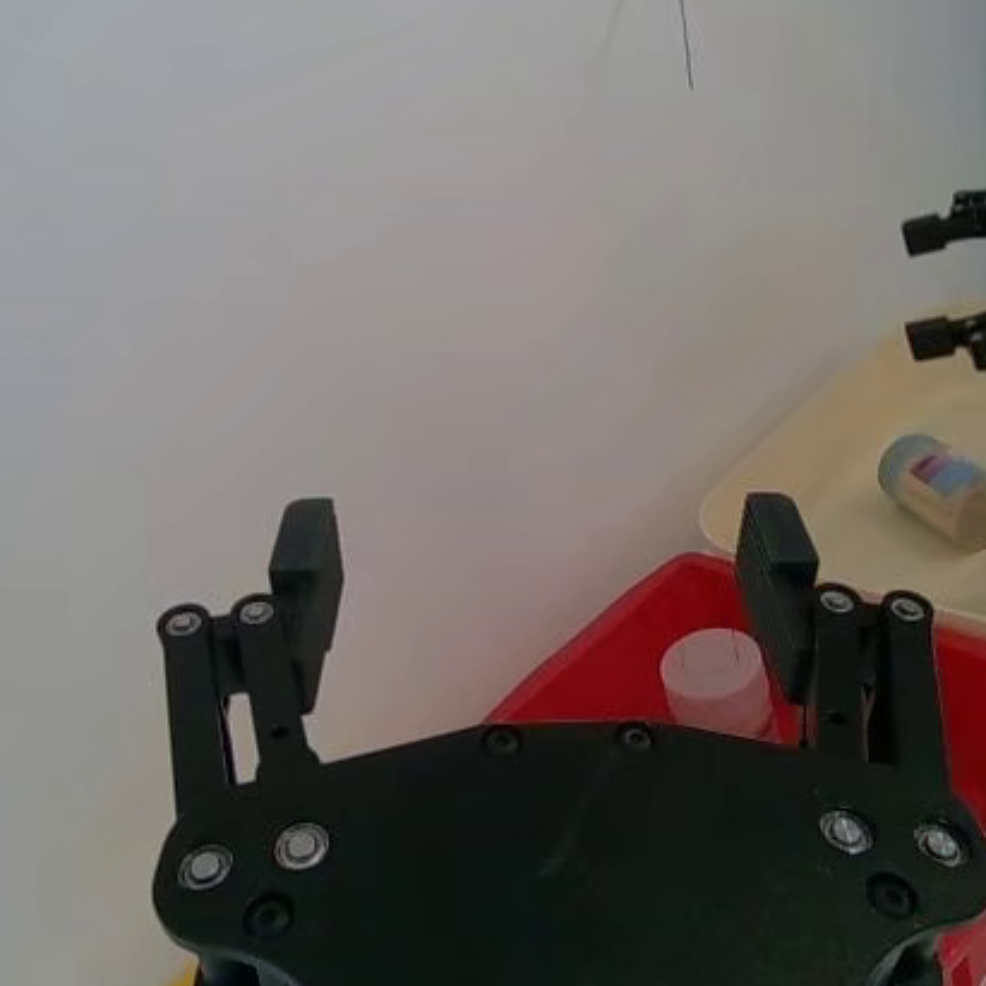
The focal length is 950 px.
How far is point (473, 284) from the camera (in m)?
0.540
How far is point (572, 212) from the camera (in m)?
0.580
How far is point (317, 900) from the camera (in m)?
0.096
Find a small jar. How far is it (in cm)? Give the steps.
Location: (951, 488)
Endpoints: (924, 526), (967, 460)
Size in the image = sqrt((967 - 924)^2 + (526 - 460)^2) = 79 px
Real size: about 5.0 cm
Distance = focal length * real size / size in the image = 950 * 5.0 / 79 = 60.1 cm
